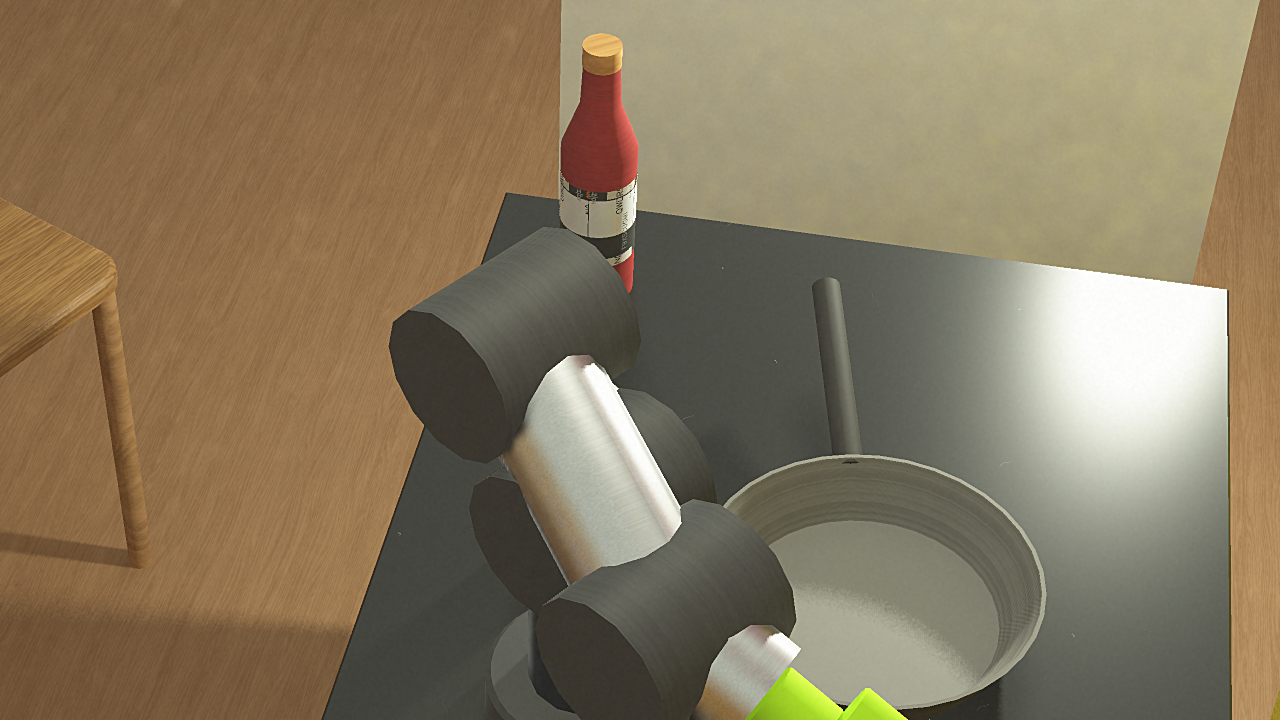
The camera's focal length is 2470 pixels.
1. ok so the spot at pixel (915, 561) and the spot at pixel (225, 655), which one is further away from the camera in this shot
the spot at pixel (225, 655)
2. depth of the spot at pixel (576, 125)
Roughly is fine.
188 cm
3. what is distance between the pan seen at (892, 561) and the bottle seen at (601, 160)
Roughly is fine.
38 cm
